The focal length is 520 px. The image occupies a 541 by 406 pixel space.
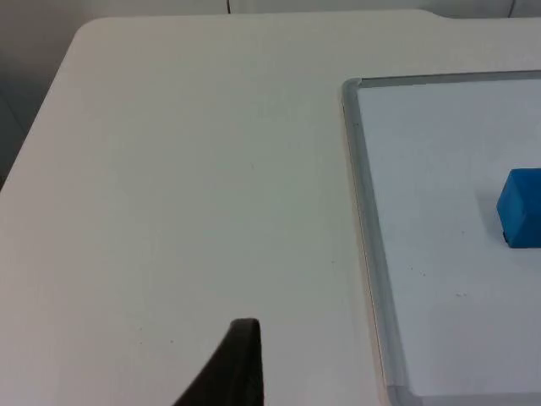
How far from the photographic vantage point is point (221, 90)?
61.3 centimetres

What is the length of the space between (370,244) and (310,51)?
0.307 metres

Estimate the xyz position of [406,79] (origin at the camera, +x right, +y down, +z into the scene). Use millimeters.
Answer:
(155, -156, 611)

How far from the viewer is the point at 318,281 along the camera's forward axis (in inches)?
17.27

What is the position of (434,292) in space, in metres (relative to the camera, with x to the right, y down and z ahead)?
(0.131, 0.066, 0.427)

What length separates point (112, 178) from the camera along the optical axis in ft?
1.723

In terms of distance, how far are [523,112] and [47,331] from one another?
1.692 feet

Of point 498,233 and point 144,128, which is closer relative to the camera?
point 498,233

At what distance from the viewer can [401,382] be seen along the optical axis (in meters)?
0.380

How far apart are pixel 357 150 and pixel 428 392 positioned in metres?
0.254

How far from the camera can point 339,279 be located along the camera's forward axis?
0.439 meters

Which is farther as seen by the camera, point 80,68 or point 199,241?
point 80,68

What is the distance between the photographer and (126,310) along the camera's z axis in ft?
1.396

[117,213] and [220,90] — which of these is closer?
[117,213]

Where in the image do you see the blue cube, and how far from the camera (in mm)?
[519, 207], 424 mm

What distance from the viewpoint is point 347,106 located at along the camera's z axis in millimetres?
585

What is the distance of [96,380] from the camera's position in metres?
0.388

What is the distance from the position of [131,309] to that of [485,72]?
477mm
